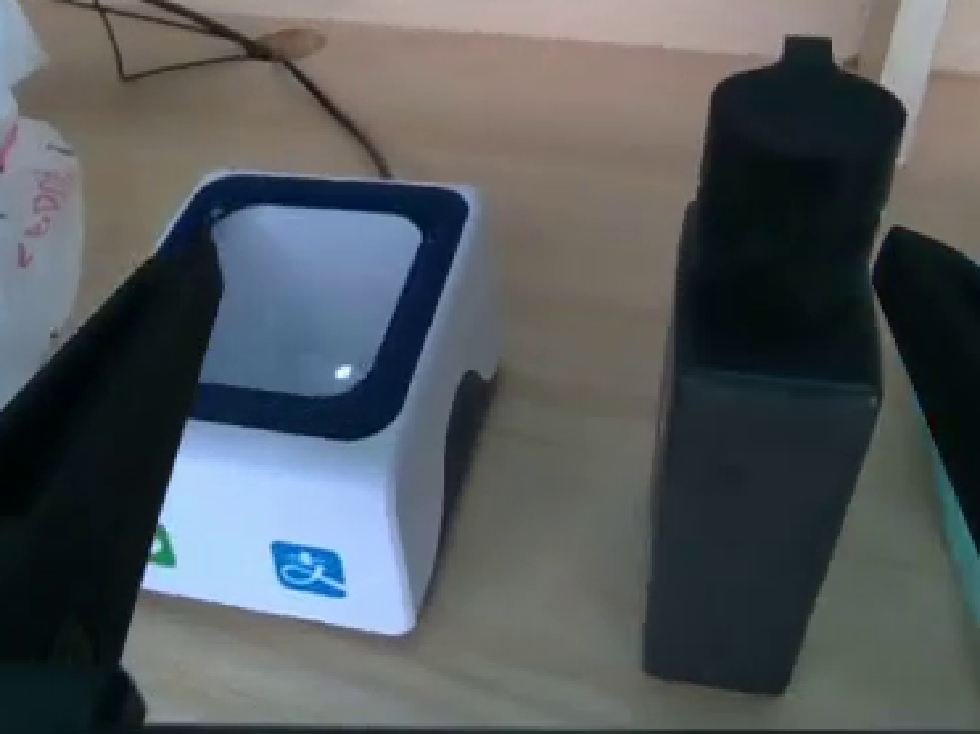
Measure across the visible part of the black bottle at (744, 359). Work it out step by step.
True size ≈ 3.4 cm
Edge pixels: (669, 351), (879, 376)
Size in pixels = √((879 - 669)² + (376 - 351)²) = 211 px
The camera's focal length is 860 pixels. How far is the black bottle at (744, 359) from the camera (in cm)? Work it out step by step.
Depth = focal length × true size / size in pixels = 860 × 3.4 / 211 = 13.9 cm
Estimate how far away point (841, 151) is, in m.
0.131
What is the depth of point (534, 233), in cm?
37.4
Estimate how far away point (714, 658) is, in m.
0.202
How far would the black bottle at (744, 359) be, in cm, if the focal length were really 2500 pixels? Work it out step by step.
Depth = focal length × true size / size in pixels = 2500 × 3.4 / 211 = 40.3 cm
